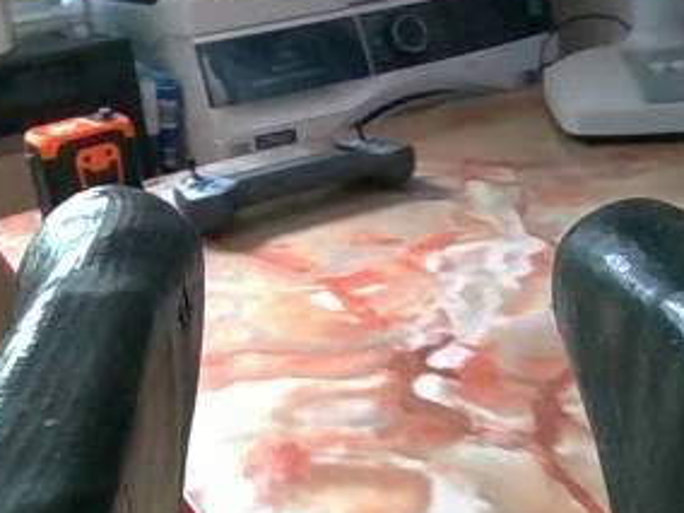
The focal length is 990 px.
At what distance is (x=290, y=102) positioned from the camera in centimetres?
113.1

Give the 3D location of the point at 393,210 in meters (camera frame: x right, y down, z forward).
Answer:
(0.039, -0.035, 0.746)

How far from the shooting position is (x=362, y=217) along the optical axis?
2.405ft

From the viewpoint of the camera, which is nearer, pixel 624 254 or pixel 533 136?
pixel 624 254

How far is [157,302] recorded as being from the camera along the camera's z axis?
82 millimetres

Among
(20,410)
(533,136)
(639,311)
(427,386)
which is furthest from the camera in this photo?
(533,136)

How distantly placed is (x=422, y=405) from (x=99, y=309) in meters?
0.416

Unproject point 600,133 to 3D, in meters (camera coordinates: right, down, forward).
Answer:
(0.236, -0.112, 0.888)

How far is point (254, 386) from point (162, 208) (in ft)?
1.364

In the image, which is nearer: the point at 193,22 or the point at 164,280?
the point at 164,280

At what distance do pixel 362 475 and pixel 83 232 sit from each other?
0.357 metres

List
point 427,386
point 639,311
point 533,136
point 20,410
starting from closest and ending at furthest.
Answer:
point 20,410, point 639,311, point 427,386, point 533,136

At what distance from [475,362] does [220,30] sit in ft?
2.206

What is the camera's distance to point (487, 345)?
1.747ft

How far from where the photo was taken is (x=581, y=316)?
0.102 m

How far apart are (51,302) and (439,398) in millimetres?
421

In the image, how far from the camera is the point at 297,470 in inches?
17.34

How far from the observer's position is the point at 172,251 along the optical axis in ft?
0.303

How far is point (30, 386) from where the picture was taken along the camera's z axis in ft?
0.219

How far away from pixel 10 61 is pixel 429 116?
1.590ft

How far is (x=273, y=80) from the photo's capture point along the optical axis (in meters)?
1.119

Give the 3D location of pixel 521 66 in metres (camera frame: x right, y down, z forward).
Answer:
(0.232, -0.246, 1.254)
